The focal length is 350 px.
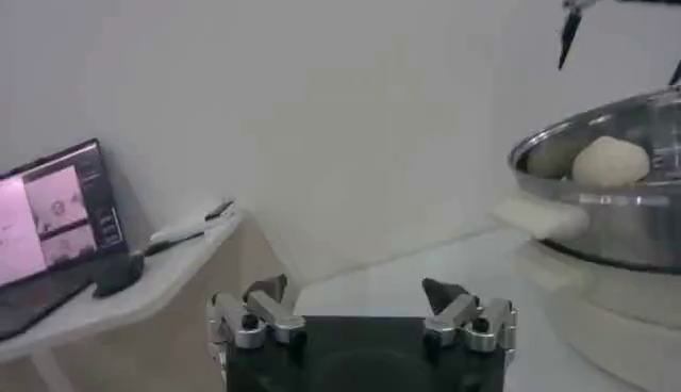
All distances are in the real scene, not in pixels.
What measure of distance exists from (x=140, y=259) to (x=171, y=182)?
22.6 cm

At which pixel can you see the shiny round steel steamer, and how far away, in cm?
(612, 201), 26.3 cm

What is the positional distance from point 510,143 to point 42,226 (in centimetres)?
102.6

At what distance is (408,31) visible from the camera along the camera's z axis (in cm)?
63.8

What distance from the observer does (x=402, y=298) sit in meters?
0.615

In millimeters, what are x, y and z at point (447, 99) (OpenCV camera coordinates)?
(207, -183, 662)

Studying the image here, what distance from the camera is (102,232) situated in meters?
0.765

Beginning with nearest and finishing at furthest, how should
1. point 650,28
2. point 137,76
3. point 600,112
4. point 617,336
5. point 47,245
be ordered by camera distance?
point 617,336 < point 600,112 < point 650,28 < point 137,76 < point 47,245

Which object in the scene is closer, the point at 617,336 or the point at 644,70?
the point at 617,336

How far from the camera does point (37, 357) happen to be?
0.933 metres

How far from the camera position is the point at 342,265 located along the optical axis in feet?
2.578

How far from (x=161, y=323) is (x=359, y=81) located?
29.61 inches

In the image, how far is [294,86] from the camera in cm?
69.4

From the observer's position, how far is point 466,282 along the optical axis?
1.934ft

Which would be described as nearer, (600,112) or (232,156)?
(600,112)

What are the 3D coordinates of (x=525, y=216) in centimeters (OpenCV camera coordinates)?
(16.9, 1.8, 31.6)

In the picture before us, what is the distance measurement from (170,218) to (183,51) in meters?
0.364

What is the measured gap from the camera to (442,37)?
0.633 meters
